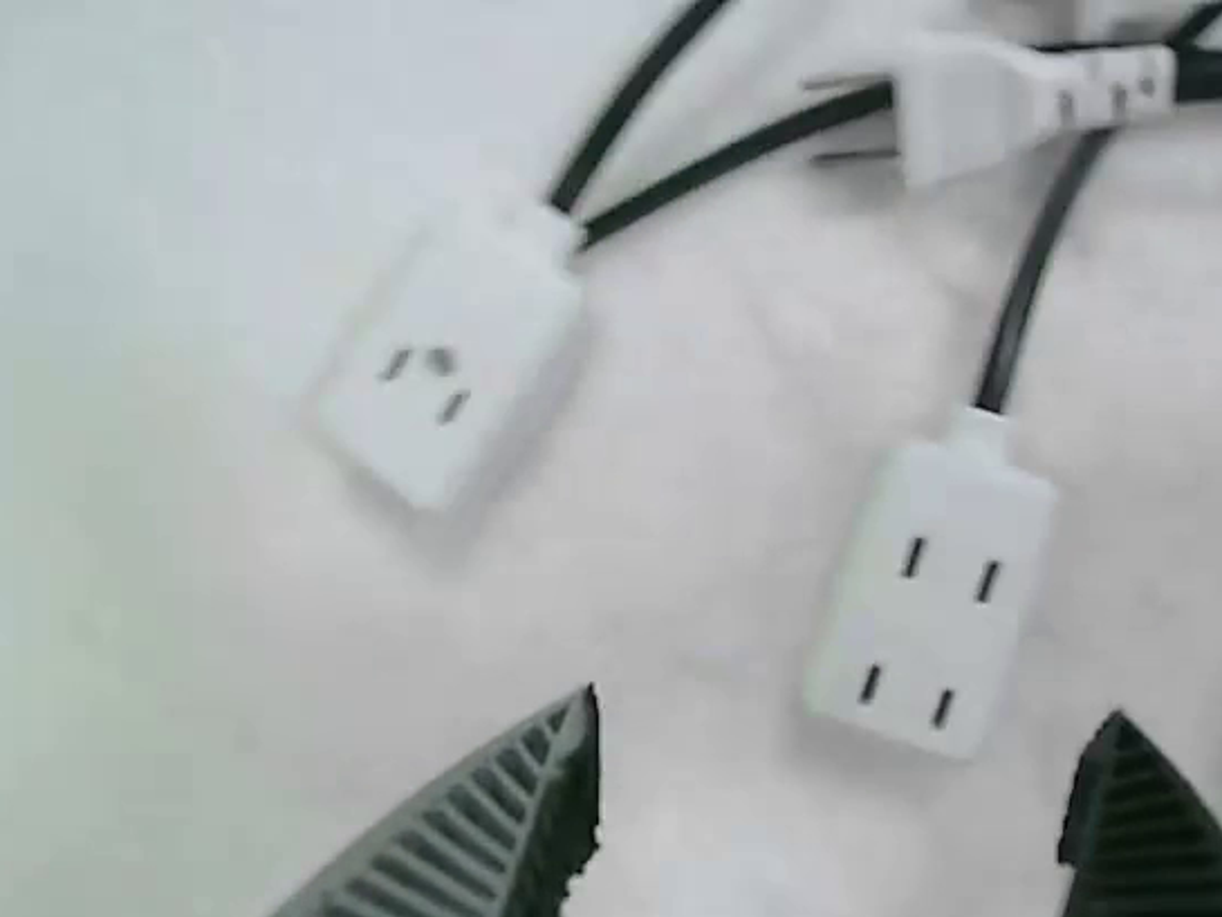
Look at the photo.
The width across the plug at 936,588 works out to 28 mm.
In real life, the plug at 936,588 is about 53 mm long.
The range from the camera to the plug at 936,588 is 155 mm.
